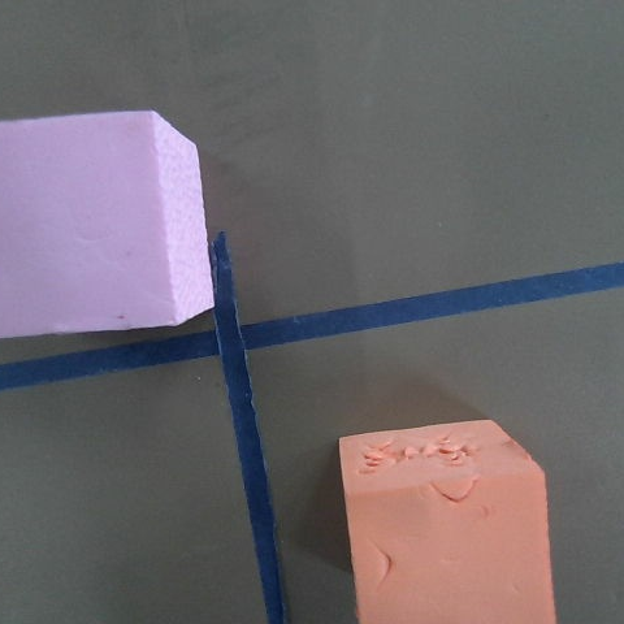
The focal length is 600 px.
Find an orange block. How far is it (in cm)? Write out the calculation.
Position in the image: (447, 499)
Endpoints: (350, 538), (546, 518)
Size in pixels = √((546 − 350)² + (538 − 518)²) = 197 px
Real size ≈ 5.9 cm
Depth = focal length × real size ÷ size in pixels = 600 × 5.9 ÷ 197 = 18.0 cm
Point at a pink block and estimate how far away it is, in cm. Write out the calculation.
Position in the image: (74, 224)
Endpoints: (64, 117), (81, 331)
Size in pixels = √((81 − 64)² + (331 − 117)²) = 215 px
Real size ≈ 5.9 cm
Depth = focal length × real size ÷ size in pixels = 600 × 5.9 ÷ 215 = 16.5 cm
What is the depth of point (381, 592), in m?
0.181
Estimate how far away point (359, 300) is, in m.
0.235
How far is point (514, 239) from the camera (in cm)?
23.6
